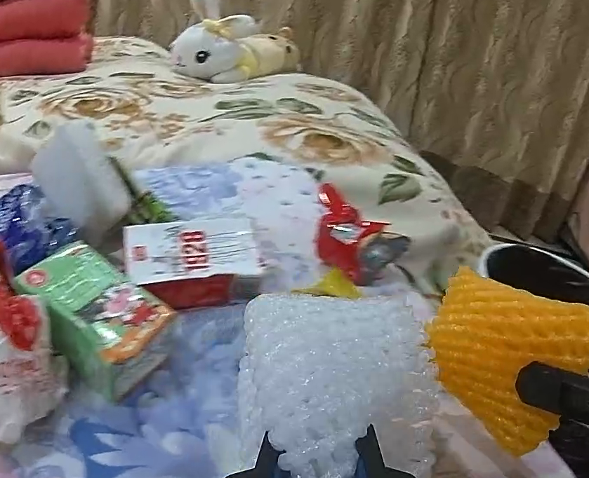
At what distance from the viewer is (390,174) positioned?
1.782 ft

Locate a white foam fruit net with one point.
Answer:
[336, 373]

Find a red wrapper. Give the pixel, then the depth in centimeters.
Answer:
[354, 236], 28.8 centimeters

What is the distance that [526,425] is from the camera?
5.94 inches

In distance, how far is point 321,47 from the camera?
148.1 cm

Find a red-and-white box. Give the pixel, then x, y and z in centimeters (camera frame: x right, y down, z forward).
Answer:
[196, 257], at (-5.9, 1.0, 25.5)

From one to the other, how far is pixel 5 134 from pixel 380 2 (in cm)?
133.2

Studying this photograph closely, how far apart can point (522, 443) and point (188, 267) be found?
201 mm

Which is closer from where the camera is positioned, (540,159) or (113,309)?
(113,309)

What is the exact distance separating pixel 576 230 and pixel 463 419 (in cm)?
188.7

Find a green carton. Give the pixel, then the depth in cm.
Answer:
(97,310), 19.7 cm

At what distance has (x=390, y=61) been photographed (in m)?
1.462

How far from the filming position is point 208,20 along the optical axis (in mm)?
781

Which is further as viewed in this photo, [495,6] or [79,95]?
[495,6]

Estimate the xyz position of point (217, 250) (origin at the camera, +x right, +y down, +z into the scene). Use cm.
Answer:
(-4.6, 0.6, 26.0)

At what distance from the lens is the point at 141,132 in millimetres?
540

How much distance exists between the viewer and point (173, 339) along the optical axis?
0.228 m

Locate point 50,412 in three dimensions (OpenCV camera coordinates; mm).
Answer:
(-119, 77, 171)

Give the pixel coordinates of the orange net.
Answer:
(508, 352)

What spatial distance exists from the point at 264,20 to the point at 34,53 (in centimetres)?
89.6

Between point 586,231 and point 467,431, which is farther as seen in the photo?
point 586,231

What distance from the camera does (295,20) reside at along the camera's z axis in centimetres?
138.3
